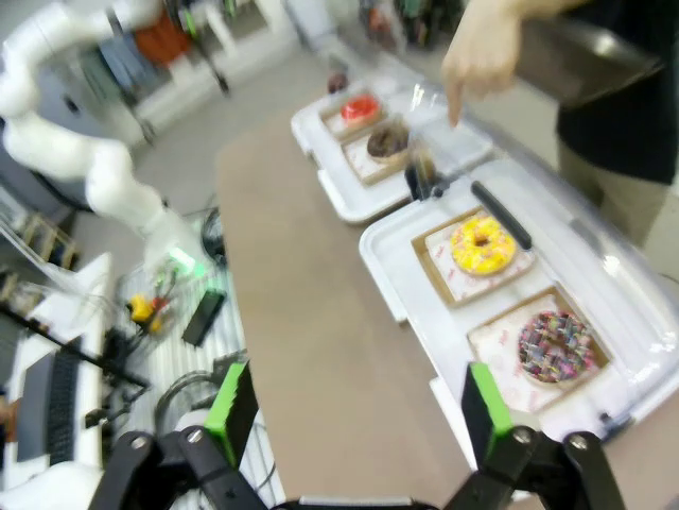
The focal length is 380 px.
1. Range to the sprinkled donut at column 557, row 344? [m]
0.392 m
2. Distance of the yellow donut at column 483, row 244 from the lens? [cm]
52.5 cm
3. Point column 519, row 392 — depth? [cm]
40.4 cm
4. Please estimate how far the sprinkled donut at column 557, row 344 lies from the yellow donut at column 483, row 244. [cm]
18.6 cm
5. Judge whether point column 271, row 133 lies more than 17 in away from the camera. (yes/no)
yes
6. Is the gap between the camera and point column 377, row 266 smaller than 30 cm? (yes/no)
no
